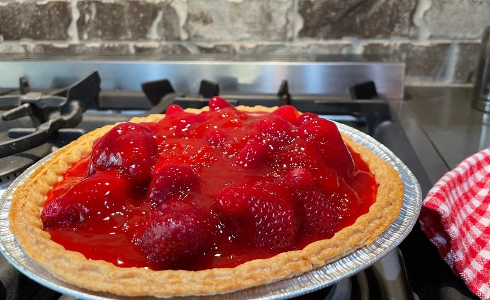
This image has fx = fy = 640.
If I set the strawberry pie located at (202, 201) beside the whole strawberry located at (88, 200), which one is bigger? The strawberry pie is physically larger.
